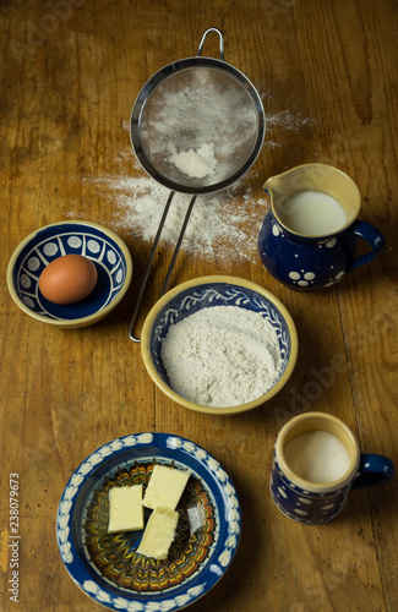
Taking its longest dimension, the metal flour sieve measures about 32.5 cm.
Edge to edge, the blue and white ceramic bowl seen at (207, 300) spans 14.1 cm.
The width across the bowl of flour seen at (219, 344) works out to 14.2 cm.
The width of the metal flour sieve is 13.5 cm.
The photo places the bowl of flour seen at (219, 344) at a depth of 89.2 cm.
To fit around the brown egg, the fingers should spread 4.5 cm.
